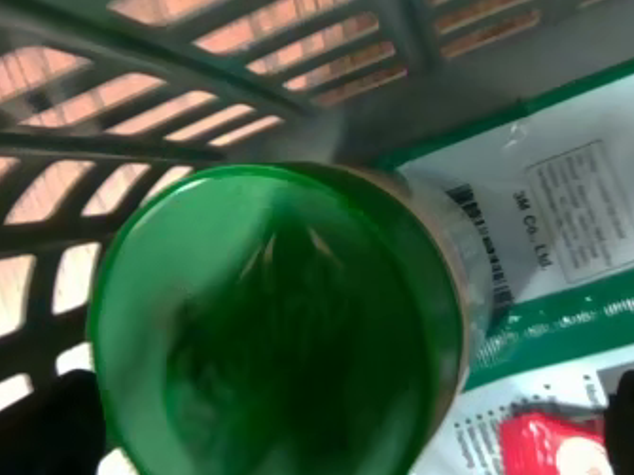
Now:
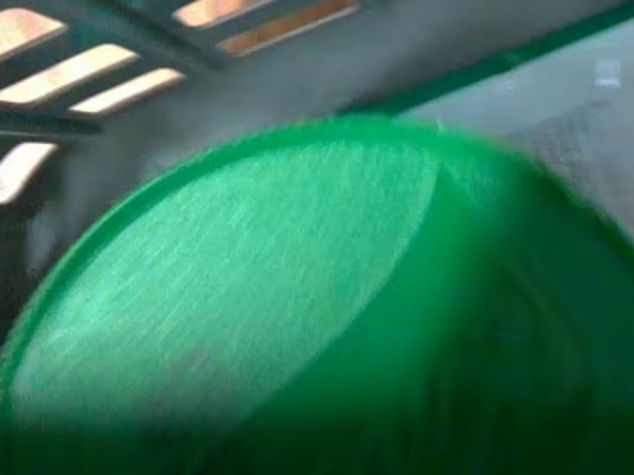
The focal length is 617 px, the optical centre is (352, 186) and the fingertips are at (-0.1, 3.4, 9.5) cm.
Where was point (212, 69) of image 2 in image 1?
[303, 115]
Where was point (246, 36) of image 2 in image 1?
[330, 94]
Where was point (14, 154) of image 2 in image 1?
[167, 172]
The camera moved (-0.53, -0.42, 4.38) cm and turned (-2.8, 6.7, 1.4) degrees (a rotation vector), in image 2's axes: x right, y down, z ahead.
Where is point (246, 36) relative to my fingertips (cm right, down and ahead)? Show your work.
Same point in image 1: (330, 94)
Lens distortion: small
Corrected for the turn = (330, 94) rotated by (2.8, -6.7, -1.4) degrees = (254, 63)
Parallax in y = 63 - 36 = 27 px
Pixels from centre = 63 - 186 = -123 px
Depth = (focal length * move down - pixels from centre * move ahead) / parallax = (617 * (-0.42) - (-123) * 4.38) / 27 = (-259.14 - (-538.74)) / 27 = 279.6 / 27 = 10.4 cm
Right of the camera = (x - centre x) * depth / focal length = (246 - 352) * 10.4 / 617 = -1.8 cm
Down from the camera = (y - centre y) * depth / focal length = (36 - 186) * 10.4 / 617 = -2.5 cm
From the fingertips = (right, down, depth) - fingertips = (-1.8, -2.5, 10.4) - (-0.1, 3.4, 9.5) = (-1.7, -5.9, 0.9) cm
Between the fingers? no
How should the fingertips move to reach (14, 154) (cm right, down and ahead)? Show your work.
Same point in image 1: (167, 172)
Lens distortion: small
Corrected for the turn = (167, 172) rotated by (2.8, -6.7, -1.4) degrees = (84, 146)
Parallax in x = 84 - 14 = 70 px
Pixels from centre = 84 - 352 = -268 px
Depth = (focal length * move right - pixels from centre * move ahead) / parallax = (617 * (-0.53) - (-268) * 4.38) / 70 = (-327.01 - (-1173.84)) / 70 = 846.83 / 70 = 12.1 cm
Right of the camera = (x - centre x) * depth / focal length = (14 - 352) * 12.1 / 617 = -6.6 cm
Down from the camera = (y - centre y) * depth / focal length = (154 - 186) * 12.1 / 617 = -0.6 cm
From the fingertips = (right, down, depth) - fingertips = (-6.6, -0.6, 12.1) - (-0.1, 3.4, 9.5) = (-6.5, -4.0, 2.6) cm
Between the fingers? no
